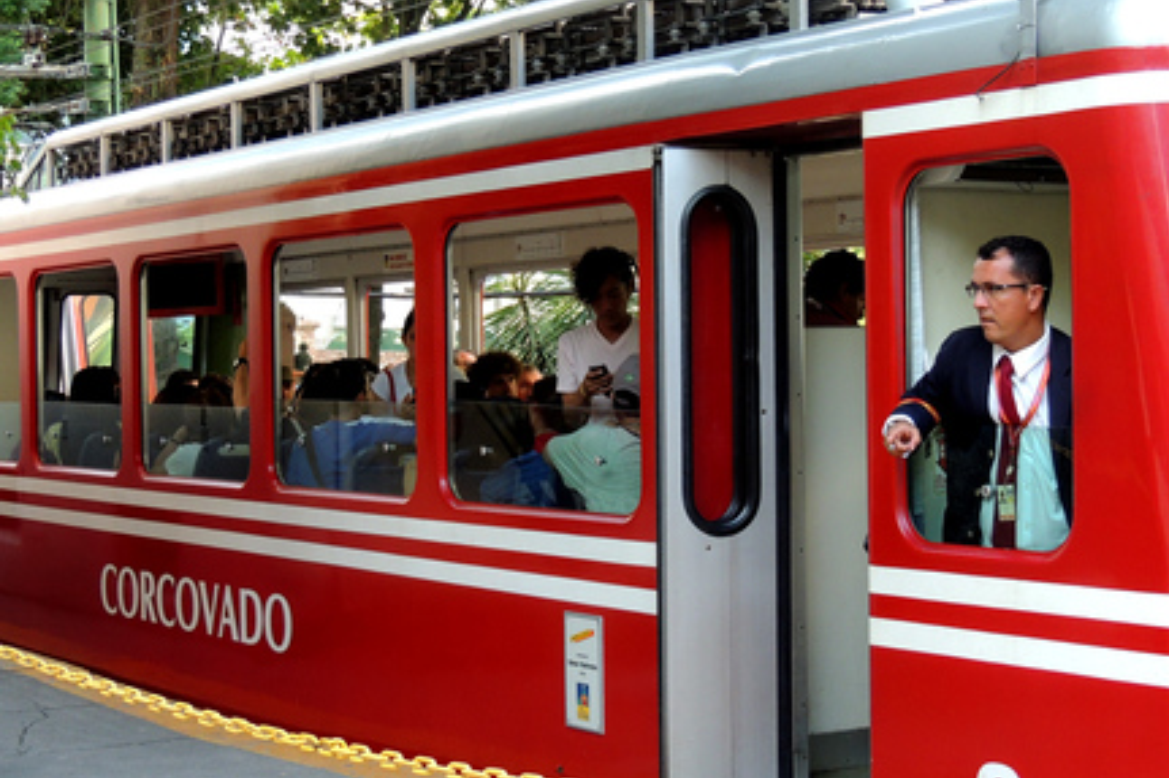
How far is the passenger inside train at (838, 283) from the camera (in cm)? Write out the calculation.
Endpoints: (834, 250), (834, 326)
Real span ≈ 22.7 cm
Span in the image = 326 - 250 = 76 px
Focal length ≈ 1820 px
Depth = focal length · real span / span in the image = 1820 · 22.7 / 76 = 543.6 cm
